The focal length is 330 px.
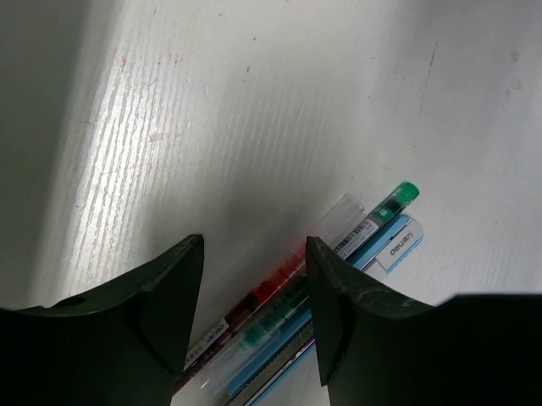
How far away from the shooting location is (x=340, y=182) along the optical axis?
0.164 metres

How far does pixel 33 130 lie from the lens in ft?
0.433

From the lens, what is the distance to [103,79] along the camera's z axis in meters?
0.136

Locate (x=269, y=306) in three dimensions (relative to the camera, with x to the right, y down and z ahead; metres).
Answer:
(0.002, 0.048, 0.158)

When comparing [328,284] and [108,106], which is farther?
[108,106]

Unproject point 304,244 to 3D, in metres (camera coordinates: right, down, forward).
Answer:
(0.019, 0.018, 0.163)

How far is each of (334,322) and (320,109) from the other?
4.16 inches

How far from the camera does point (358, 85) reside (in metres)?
0.162

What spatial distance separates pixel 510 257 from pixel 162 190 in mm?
200

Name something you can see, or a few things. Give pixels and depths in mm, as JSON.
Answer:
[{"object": "teal-green pen", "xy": [398, 199], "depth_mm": 167}, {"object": "pale blue pen", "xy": [398, 245], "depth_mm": 166}, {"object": "red pen", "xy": [275, 288], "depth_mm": 159}]

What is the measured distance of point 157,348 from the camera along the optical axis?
88 mm

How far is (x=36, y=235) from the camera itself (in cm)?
13.6

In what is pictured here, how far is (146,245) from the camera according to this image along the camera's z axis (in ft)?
0.480

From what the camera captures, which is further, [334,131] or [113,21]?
[334,131]

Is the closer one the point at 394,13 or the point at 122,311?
the point at 122,311

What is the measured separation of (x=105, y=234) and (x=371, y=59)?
14.8 cm

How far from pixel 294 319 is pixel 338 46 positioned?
0.132 meters

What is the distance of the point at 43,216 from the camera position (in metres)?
0.136
